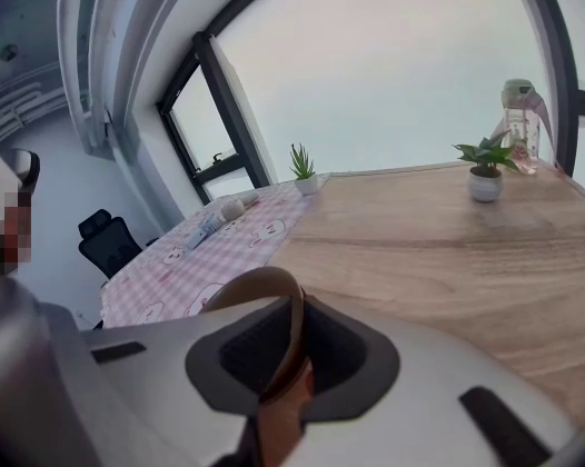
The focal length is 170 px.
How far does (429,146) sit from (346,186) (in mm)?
533

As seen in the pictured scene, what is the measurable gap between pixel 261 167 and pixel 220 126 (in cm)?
45.8

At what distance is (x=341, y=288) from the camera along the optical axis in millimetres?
183

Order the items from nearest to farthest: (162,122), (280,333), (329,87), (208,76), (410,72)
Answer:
(280,333)
(410,72)
(329,87)
(208,76)
(162,122)

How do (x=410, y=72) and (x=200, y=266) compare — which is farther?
(x=410, y=72)

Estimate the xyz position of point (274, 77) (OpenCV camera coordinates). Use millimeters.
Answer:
(-104, -812, 658)

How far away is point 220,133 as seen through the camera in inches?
41.90

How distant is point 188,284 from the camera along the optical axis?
0.301m

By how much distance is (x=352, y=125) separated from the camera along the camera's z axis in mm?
653

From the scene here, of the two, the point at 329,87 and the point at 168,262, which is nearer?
the point at 168,262

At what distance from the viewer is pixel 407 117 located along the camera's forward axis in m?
0.512

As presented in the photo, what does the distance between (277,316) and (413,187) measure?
0.344 metres

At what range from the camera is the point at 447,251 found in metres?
0.152

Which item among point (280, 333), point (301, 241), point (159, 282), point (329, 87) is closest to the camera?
point (280, 333)

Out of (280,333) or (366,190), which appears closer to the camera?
(280,333)

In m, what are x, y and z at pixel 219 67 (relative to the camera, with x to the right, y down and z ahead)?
(-0.464, -1.001, 0.692)

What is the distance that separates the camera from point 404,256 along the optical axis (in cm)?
17.8

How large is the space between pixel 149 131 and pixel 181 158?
0.414 m

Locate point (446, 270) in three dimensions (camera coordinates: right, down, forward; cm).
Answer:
(16.0, 4.4, 13.8)

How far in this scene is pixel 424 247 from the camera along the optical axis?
173 millimetres

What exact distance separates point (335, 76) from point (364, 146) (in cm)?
35.4

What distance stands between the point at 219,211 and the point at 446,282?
0.712m

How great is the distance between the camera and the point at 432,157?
557mm
